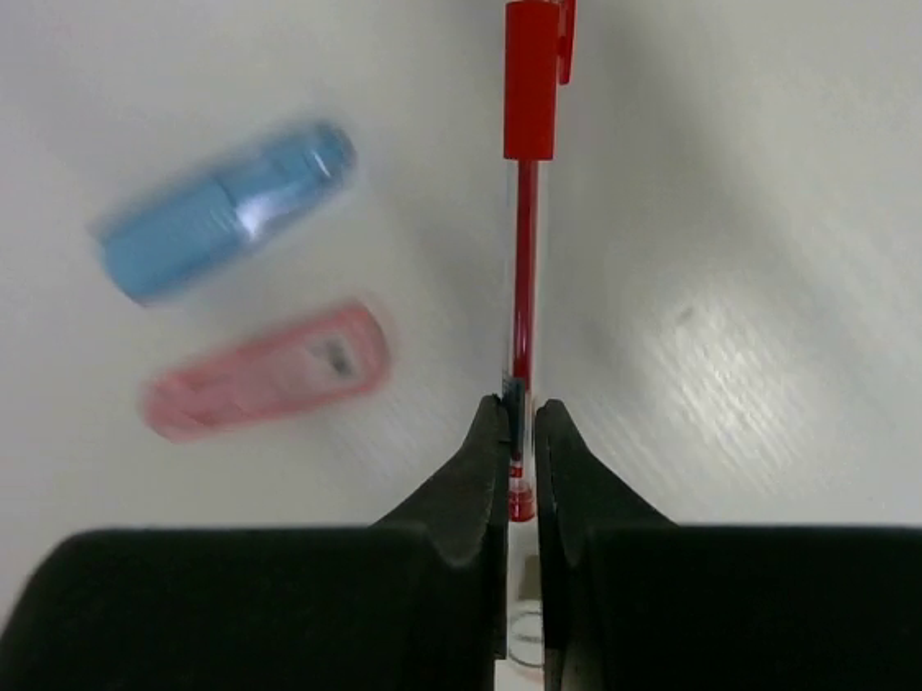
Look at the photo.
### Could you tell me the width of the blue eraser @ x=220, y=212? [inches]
1.1 in.

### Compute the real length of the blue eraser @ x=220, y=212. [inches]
3.4 in.

